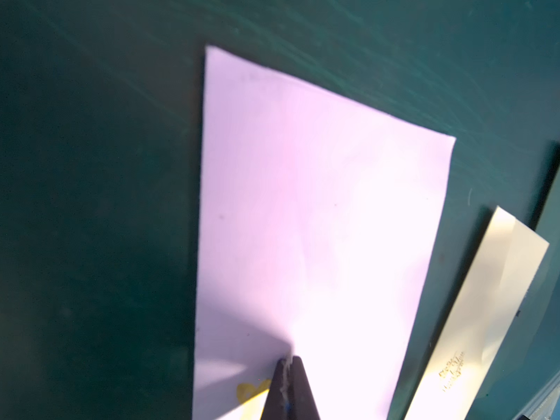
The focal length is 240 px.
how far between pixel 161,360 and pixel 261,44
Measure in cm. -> 9.0 cm
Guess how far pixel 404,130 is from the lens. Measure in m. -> 0.094 m
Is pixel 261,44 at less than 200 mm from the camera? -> Yes
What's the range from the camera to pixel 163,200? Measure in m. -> 0.063 m
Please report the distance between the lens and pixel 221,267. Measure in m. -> 0.072 m
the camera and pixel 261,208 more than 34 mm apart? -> Yes
